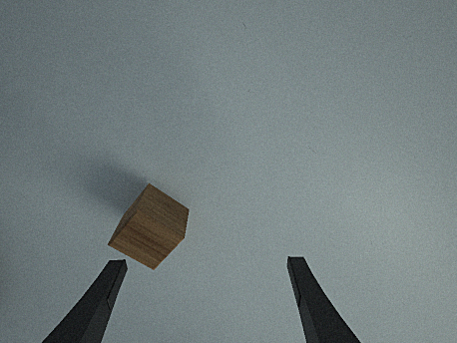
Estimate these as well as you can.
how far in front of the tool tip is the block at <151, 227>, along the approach 1.9 centimetres or so.
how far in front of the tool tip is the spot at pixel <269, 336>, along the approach 4.7 centimetres or so.
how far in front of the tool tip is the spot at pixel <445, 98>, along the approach 5.3 centimetres or so.
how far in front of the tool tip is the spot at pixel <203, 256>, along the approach 4.8 centimetres or so.
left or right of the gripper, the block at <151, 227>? left
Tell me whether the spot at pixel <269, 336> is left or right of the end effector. That's right.
